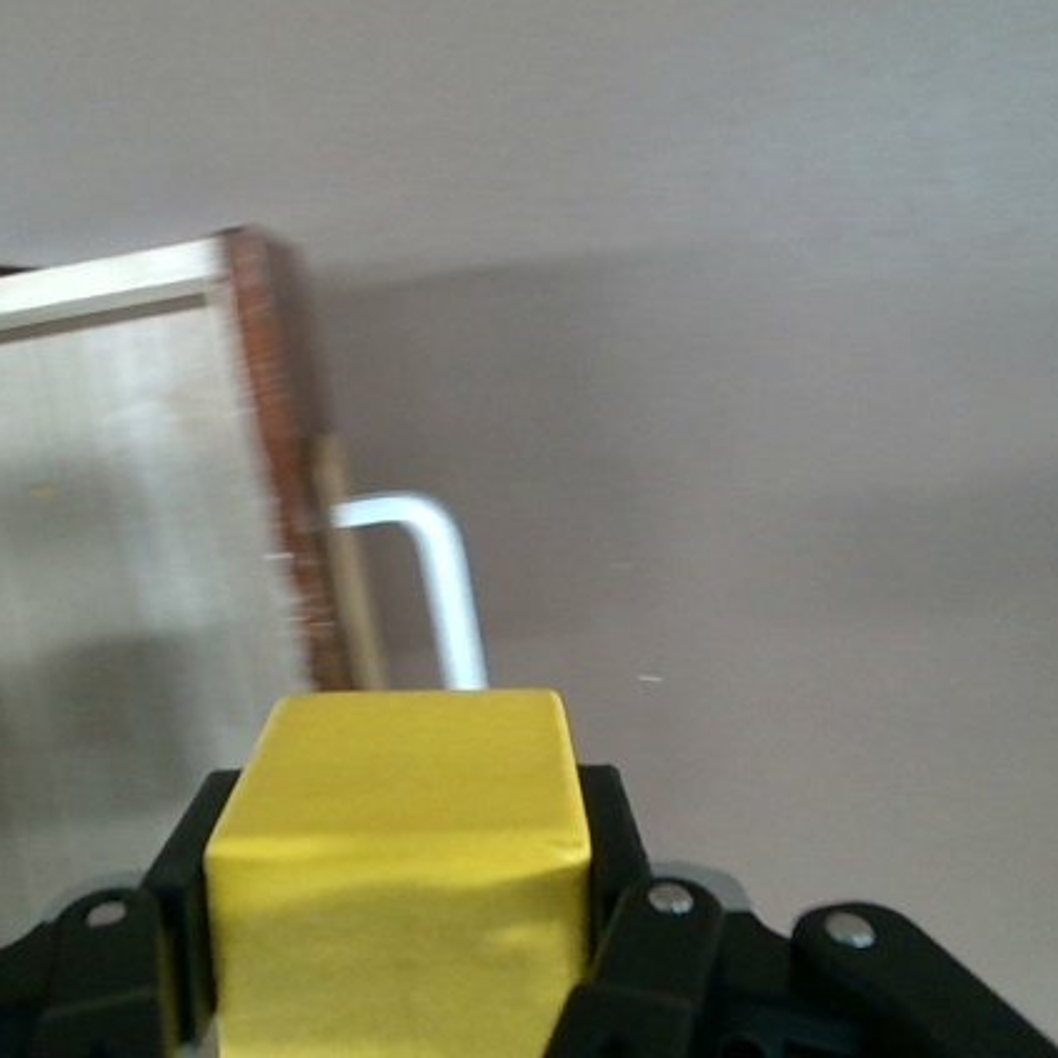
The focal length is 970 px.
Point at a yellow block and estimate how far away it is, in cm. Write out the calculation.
Position in the image: (393, 871)
Opposite edges: (206, 874), (591, 874)
Apparent size = 591 − 206 = 385 px
True size ≈ 4.9 cm
Distance = focal length × true size ÷ apparent size = 970 × 4.9 ÷ 385 = 12.3 cm
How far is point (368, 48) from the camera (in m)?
0.406
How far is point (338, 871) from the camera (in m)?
0.121
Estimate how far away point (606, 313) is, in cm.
41.9
